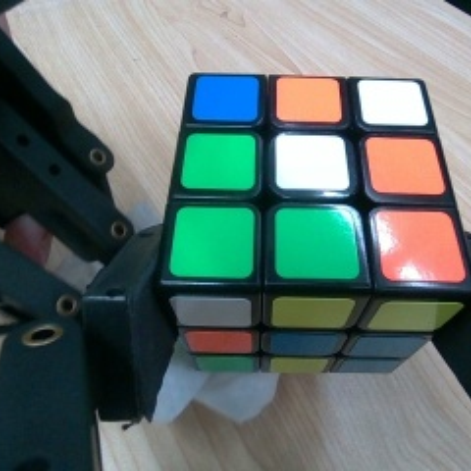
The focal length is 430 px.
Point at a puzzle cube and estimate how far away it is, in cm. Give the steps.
Position in the image: (314, 279)
Edges: (165, 223), (460, 223)
Size in pixels = 460 - 165 = 295 px
Actual size ≈ 4.9 cm
Distance from the camera = focal length · actual size / size in pixels = 430 · 4.9 / 295 = 7.1 cm
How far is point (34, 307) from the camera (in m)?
0.099
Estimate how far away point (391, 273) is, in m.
0.066
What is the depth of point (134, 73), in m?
0.265
